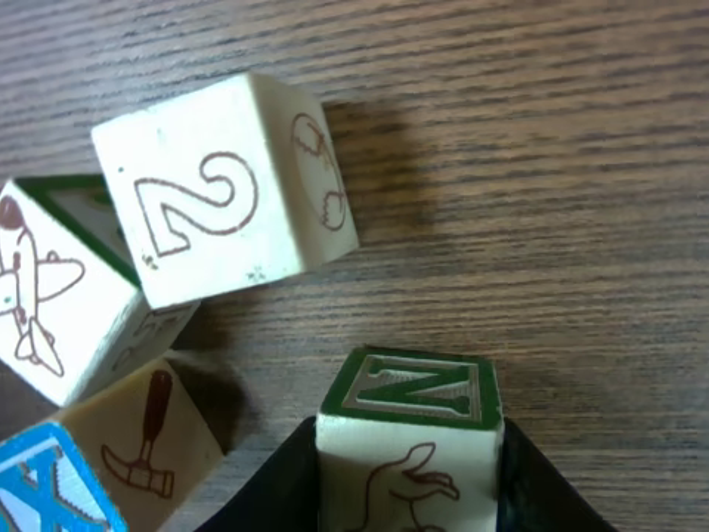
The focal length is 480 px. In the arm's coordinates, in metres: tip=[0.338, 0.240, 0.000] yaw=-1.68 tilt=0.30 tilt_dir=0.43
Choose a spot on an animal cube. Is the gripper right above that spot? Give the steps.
Animal cube: pixel (408, 423)
Going straight down, the gripper lands at: (408, 440)
Error right in the picture ~ 0.002 m
Error up in the picture ~ 0.012 m
Picture right, in the arm's axes = (cos(yaw), sin(yaw)) = (cos(-1.68), sin(-1.68)) = (-0.109, -0.994)
Picture up, in the arm's axes = (-sin(yaw), cos(yaw)) = (0.994, -0.109)
Move = error right * picture right + error up * picture up = 0.002 * (-0.109, -0.994) + 0.012 * (0.994, -0.109) = (0.012, -0.003) m
Goal = tip + move = (0.338, 0.240) + (0.012, -0.003) = (0.350, 0.237) m
Distance to move = sqrt(0.012**2 + (-0.003)**2) = 0.012 m
Lined up (within 0.02 m)? 0.012 < 0.02, so yes
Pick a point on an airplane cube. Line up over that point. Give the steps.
Airplane cube: pixel (48, 302)
Going straight down, the gripper lands at: (408, 440)
Error right in the picture ~ -0.060 m
Error up in the picture ~ 0.030 m
Picture right, in the arm's axes = (cos(yaw), sin(yaw)) = (cos(-1.68), sin(-1.68)) = (-0.109, -0.994)
Picture up, in the arm's axes = (-sin(yaw), cos(yaw)) = (0.994, -0.109)
Move = error right * picture right + error up * picture up = -0.060 * (-0.109, -0.994) + 0.030 * (0.994, -0.109) = (0.036, 0.056) m
Goal = tip + move = (0.338, 0.240) + (0.036, 0.056) = (0.374, 0.296) m
Distance to move = sqrt(0.036**2 + 0.056**2) = 0.067 m
Lined up already (within 0.02 m)? 0.067 >= 0.02, so no
